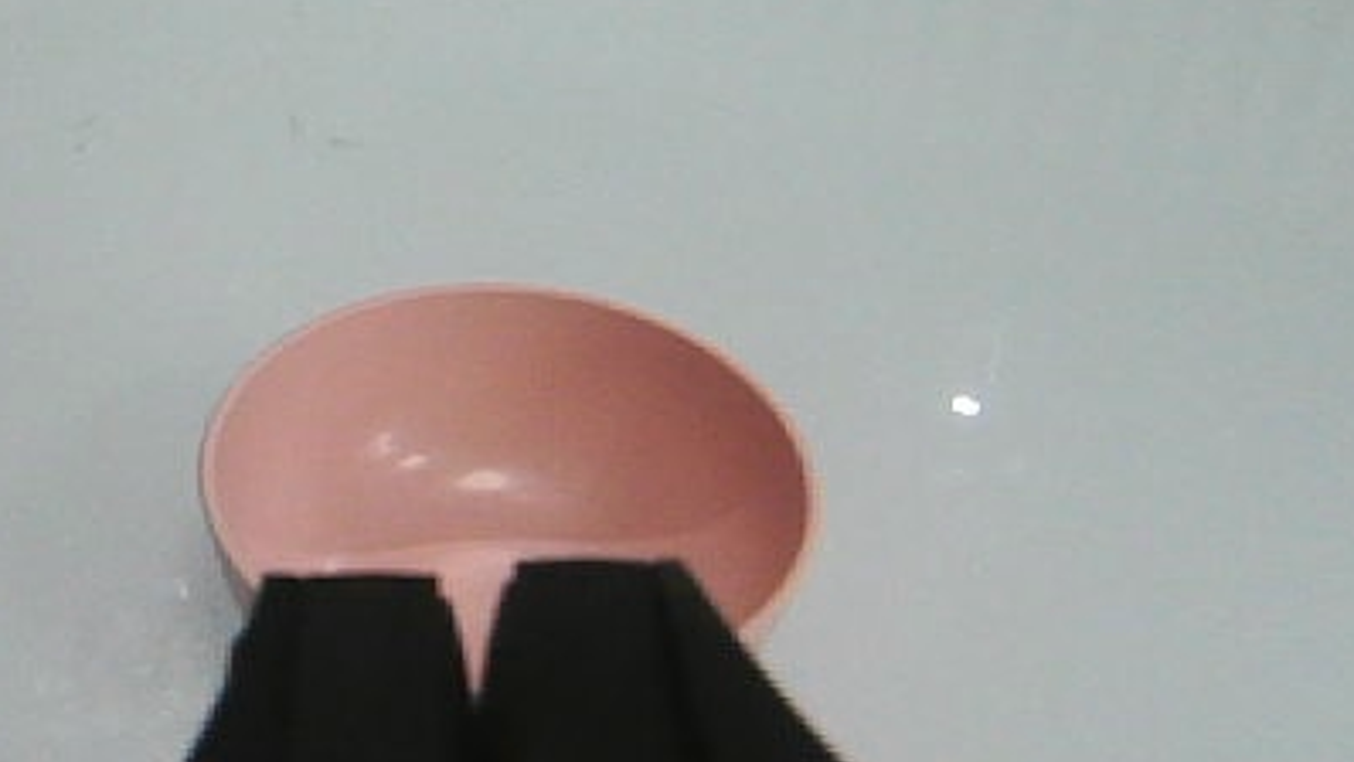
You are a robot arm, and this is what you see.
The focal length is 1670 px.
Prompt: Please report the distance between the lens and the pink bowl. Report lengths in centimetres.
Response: 41.5

